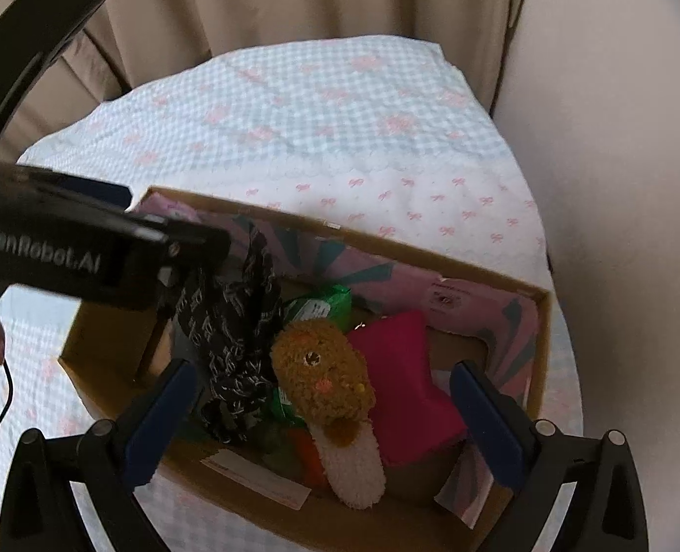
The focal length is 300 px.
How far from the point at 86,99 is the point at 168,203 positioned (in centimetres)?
78.3

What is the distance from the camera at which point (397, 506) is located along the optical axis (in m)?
0.154

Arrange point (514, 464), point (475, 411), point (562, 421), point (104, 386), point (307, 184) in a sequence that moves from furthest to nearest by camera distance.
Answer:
1. point (307, 184)
2. point (562, 421)
3. point (104, 386)
4. point (475, 411)
5. point (514, 464)

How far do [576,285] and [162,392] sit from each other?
19.59 inches

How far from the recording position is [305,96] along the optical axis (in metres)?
0.382

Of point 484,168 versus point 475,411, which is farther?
point 484,168

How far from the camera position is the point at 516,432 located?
67 millimetres

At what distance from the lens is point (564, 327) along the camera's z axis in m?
0.236

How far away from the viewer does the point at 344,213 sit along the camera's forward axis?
0.293 metres

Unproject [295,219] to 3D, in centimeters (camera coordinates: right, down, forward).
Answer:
(-2.6, -3.3, 17.8)

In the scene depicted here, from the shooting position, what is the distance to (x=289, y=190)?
313 millimetres

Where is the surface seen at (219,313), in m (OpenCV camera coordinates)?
(-0.067, 0.021, 0.159)

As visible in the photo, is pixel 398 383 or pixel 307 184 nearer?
pixel 398 383

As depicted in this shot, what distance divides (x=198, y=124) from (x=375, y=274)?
385mm

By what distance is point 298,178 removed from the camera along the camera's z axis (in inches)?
12.61

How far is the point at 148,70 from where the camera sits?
518mm

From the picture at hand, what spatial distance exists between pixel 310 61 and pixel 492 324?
465 mm

